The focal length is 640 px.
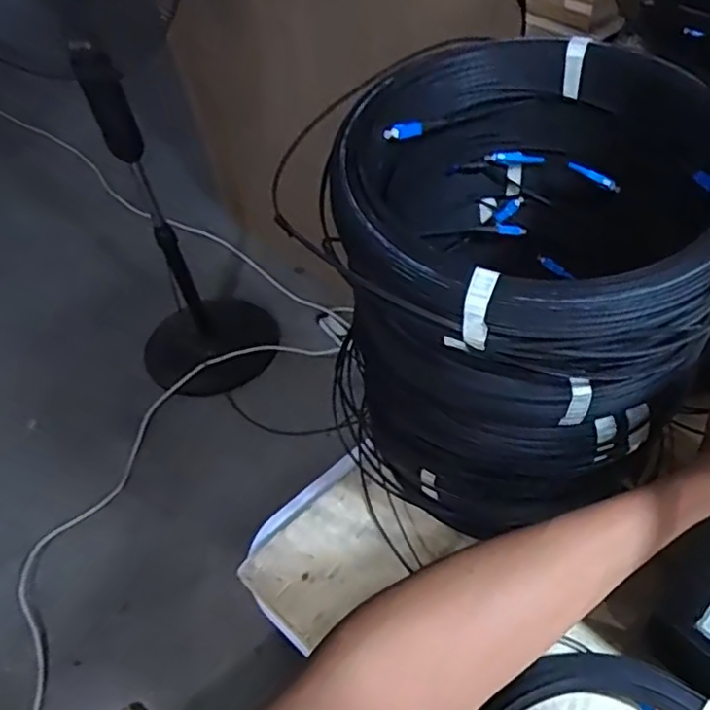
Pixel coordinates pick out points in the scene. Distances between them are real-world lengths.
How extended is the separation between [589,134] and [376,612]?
478 millimetres

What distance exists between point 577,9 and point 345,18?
2.773ft

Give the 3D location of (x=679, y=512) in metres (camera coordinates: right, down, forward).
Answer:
(0.206, 0.100, 0.369)

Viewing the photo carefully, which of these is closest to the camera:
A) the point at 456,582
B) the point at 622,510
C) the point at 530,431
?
the point at 456,582

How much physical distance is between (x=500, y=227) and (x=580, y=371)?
0.930 ft

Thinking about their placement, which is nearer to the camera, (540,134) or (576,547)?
(576,547)

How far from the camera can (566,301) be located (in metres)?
0.37

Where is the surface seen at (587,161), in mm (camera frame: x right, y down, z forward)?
(227, -185, 602)

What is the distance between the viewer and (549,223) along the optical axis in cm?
66.2

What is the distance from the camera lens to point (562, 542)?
0.34m

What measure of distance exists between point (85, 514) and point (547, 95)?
1.56 meters

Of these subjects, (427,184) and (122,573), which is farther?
(122,573)

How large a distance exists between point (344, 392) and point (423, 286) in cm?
26.4

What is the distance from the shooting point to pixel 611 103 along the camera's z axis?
560 mm

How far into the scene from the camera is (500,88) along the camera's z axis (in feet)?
1.82

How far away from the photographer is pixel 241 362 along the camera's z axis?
6.451 ft

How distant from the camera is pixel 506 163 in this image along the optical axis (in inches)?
24.46

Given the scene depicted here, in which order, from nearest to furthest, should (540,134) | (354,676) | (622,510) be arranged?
1. (354,676)
2. (622,510)
3. (540,134)

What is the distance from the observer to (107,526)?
1.75m

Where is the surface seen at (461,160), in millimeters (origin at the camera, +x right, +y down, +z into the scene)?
(104, -177, 602)

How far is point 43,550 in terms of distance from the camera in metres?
1.67

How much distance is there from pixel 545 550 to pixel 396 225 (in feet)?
1.11

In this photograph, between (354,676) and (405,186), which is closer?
(354,676)
